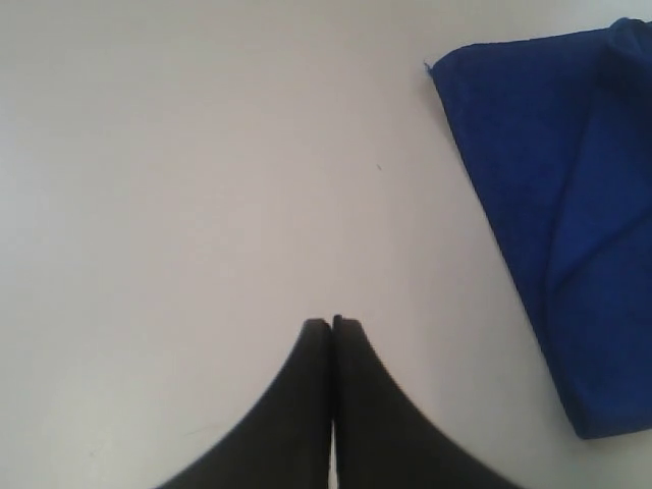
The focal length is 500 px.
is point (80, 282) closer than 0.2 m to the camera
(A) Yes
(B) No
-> B
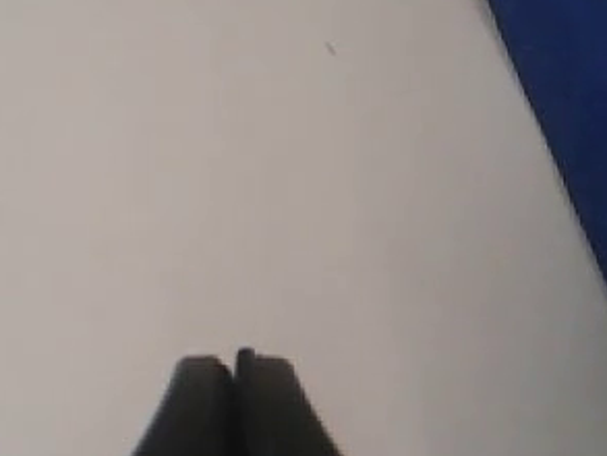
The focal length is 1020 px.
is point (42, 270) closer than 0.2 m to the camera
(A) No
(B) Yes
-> A
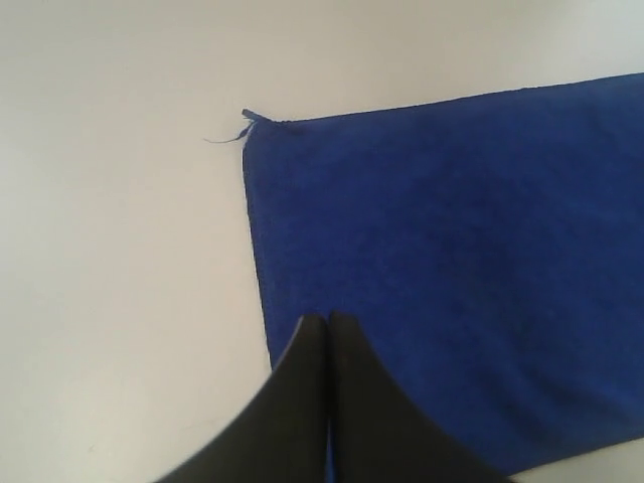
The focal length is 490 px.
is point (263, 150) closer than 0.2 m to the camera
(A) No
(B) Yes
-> A
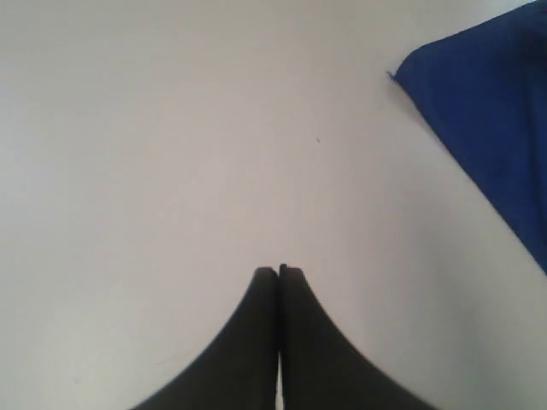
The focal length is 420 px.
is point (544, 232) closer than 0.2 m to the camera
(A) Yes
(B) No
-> B
